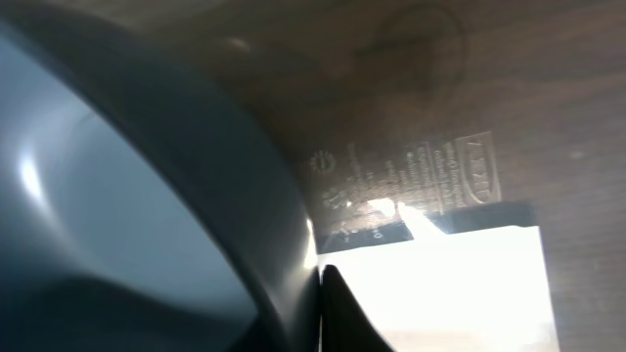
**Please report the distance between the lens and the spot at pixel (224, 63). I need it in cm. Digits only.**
12

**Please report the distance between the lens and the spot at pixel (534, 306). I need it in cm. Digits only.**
12

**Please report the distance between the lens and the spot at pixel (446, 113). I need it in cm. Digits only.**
10

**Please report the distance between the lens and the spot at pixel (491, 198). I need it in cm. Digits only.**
11

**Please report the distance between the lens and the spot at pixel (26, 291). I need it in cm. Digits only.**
12

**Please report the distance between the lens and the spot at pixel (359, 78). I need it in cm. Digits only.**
11

